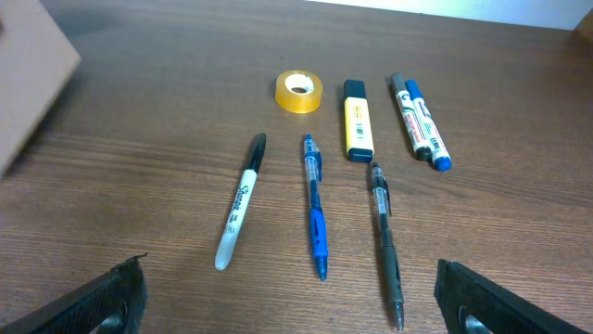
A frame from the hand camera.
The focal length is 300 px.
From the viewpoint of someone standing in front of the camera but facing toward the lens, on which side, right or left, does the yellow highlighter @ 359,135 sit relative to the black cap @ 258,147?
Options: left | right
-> left
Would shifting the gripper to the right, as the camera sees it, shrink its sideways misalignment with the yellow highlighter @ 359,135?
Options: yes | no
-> yes
